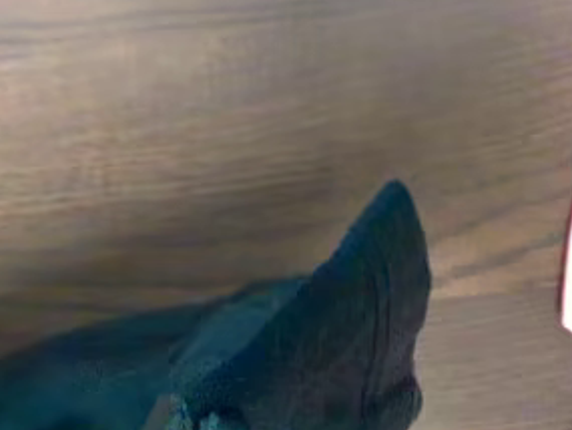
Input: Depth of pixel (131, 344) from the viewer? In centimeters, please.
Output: 37.2 cm
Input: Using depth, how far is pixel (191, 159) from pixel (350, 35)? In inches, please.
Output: 5.2 in
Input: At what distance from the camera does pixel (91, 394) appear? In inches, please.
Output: 14.0 in
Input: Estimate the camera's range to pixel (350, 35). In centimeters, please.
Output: 42.8 cm
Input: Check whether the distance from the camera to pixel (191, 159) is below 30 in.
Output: yes
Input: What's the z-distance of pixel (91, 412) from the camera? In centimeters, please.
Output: 35.1 cm
